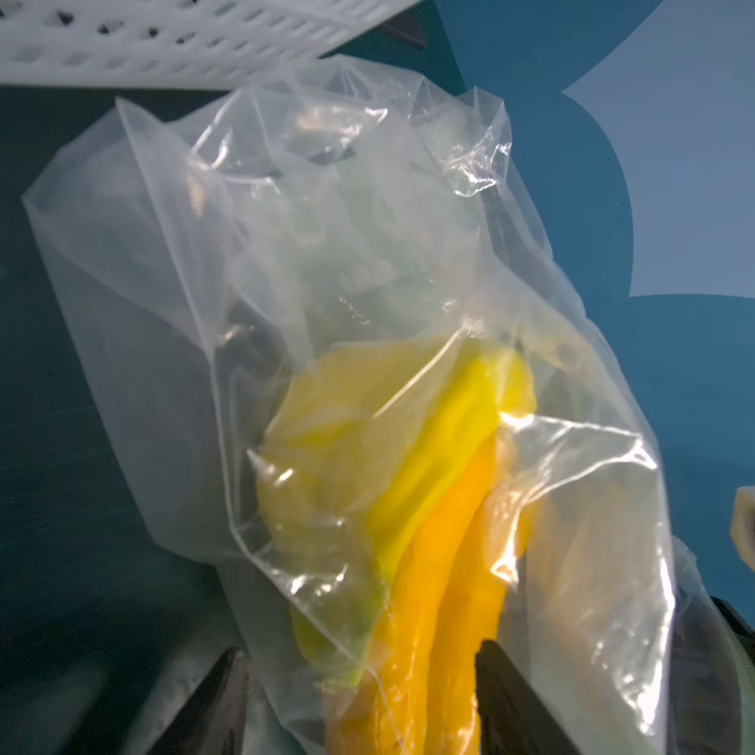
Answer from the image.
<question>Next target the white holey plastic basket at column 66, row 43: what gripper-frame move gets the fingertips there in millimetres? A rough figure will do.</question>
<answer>Left by 63 mm, up by 110 mm and forward by 49 mm</answer>
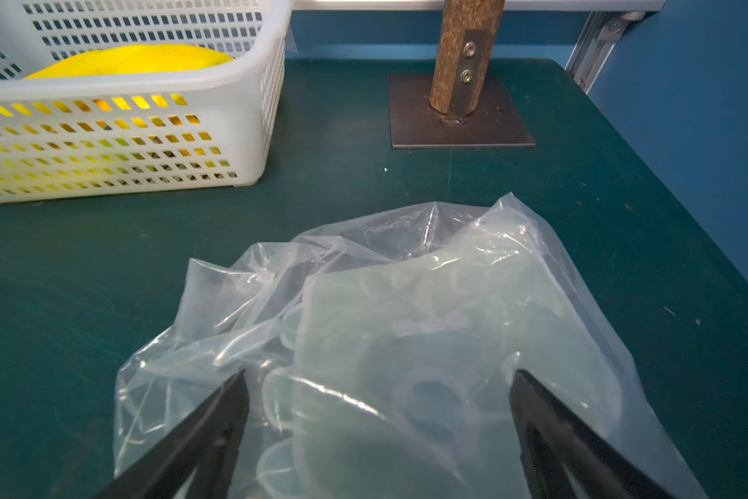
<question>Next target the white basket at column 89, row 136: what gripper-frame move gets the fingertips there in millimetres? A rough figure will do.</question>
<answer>Left by 211 mm, up by 59 mm and forward by 152 mm</answer>
